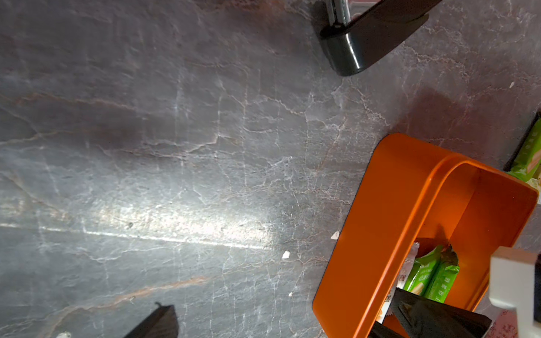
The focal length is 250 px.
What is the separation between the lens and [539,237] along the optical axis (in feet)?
1.464

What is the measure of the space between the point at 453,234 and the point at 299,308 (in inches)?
8.52

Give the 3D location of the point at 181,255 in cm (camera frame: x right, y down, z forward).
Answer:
(-5.7, 5.3, 16.8)

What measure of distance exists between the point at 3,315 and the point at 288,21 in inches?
8.25

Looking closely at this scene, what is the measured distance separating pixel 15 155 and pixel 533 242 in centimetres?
72.8

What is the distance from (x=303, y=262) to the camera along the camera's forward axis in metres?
0.213

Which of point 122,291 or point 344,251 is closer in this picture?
point 122,291

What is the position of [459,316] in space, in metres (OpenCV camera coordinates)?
(0.158, 0.115, 0.190)

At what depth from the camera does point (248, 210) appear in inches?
6.89

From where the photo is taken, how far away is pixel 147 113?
0.134 m

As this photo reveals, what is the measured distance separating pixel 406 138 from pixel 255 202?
12.6 cm

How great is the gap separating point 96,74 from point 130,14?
29 mm

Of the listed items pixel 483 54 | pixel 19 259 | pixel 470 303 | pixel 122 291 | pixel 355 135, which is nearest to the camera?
pixel 19 259

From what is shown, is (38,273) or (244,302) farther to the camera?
(244,302)

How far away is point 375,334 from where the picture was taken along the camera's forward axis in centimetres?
17.8

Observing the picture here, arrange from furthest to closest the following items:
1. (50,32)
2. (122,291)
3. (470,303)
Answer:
1. (470,303)
2. (122,291)
3. (50,32)

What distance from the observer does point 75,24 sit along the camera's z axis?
0.373 ft

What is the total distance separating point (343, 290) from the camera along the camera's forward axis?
0.203m

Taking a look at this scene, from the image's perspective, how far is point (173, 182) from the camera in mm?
150

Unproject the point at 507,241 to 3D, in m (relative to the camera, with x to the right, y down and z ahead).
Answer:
(0.255, 0.073, 0.241)

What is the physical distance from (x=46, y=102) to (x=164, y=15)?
62 millimetres

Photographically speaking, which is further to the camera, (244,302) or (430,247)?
(430,247)

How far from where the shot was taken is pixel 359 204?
0.203 metres
